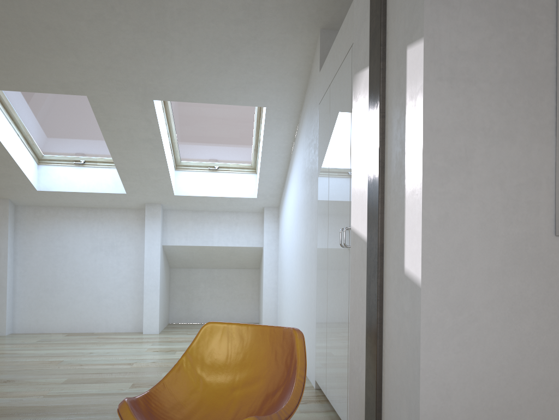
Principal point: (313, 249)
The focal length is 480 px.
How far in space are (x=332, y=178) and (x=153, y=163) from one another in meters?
3.04

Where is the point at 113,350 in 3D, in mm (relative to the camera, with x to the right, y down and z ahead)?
(-2154, 1082, 5225)

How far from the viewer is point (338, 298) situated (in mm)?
3008

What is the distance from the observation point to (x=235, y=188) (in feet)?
20.8

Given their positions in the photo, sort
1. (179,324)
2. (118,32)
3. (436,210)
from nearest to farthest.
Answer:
(436,210)
(118,32)
(179,324)

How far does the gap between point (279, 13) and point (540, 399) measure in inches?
132

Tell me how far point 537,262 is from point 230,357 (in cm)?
144

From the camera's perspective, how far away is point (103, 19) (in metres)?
3.68

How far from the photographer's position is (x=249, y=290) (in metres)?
7.59

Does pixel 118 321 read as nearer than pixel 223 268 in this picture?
Yes

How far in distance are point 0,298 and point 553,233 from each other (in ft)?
21.8

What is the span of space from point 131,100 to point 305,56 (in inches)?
67.2

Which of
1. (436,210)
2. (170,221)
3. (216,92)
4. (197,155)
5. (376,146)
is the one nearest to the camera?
(436,210)

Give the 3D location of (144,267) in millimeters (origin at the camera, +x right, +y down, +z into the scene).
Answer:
(-2210, 221, 6370)

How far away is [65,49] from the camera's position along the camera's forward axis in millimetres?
3929

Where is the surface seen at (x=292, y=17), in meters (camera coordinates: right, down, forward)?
(-0.16, -1.79, 3.74)

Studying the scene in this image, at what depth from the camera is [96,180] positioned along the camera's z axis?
608 cm

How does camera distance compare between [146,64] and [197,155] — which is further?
[197,155]

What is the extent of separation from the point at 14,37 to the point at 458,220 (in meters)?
4.02

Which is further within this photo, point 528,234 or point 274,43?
point 274,43

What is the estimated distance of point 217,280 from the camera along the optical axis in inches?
296

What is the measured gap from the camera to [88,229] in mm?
6426

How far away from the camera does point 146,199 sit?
6292 mm
